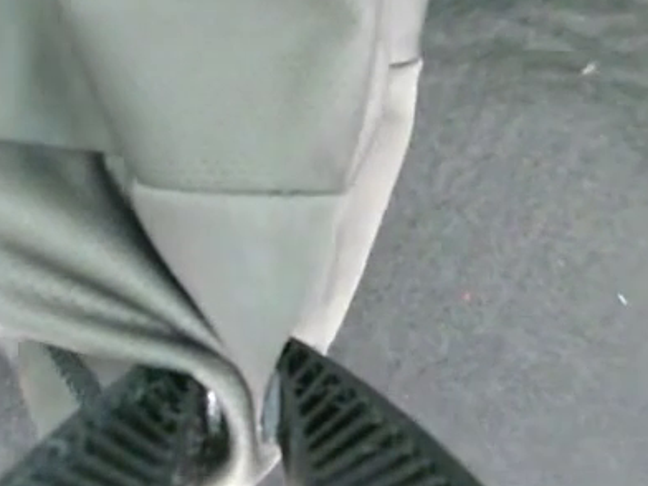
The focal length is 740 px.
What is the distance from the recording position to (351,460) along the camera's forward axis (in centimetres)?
9.8

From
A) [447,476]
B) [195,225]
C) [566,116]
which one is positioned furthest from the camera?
[566,116]

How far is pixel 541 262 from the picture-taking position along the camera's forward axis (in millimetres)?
203

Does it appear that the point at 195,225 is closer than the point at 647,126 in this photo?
Yes

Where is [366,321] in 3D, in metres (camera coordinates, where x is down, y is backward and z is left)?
(0.023, -0.215, -0.012)

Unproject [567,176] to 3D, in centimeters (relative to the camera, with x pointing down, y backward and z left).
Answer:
(-1.7, -19.0, -6.1)

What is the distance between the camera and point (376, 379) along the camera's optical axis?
0.226 meters

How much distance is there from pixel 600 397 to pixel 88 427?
0.559ft

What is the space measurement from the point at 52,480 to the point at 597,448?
189 millimetres

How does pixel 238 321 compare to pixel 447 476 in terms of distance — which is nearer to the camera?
pixel 447 476

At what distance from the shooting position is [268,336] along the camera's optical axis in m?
0.127

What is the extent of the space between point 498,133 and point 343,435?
0.349 ft

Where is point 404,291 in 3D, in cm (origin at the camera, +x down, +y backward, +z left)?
(1.4, -21.0, -2.2)

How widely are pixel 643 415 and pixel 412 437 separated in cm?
15.3

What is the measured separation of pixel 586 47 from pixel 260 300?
10.1 cm

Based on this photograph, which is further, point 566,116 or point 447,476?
point 566,116

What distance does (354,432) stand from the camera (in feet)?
0.337

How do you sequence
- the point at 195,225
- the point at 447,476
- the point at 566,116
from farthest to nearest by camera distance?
the point at 566,116
the point at 195,225
the point at 447,476

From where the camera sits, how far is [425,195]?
195 mm

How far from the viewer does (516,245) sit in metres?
0.201

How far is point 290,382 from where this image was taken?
116 mm

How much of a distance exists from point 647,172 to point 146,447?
0.475 ft

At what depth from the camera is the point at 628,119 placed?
0.182 meters
